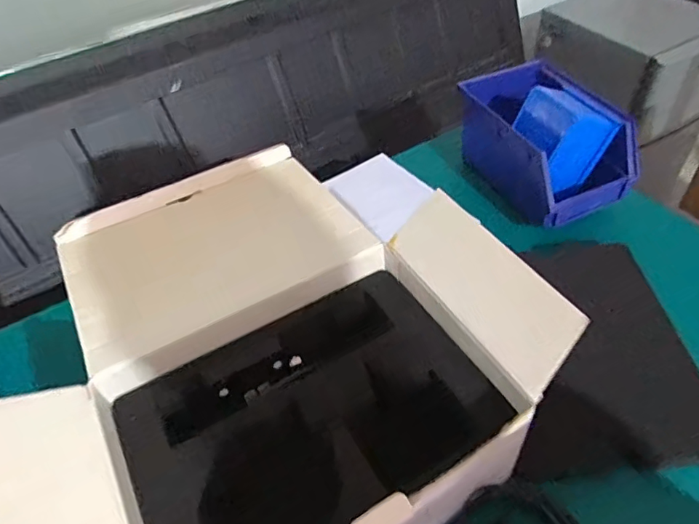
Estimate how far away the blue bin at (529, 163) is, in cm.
66.0
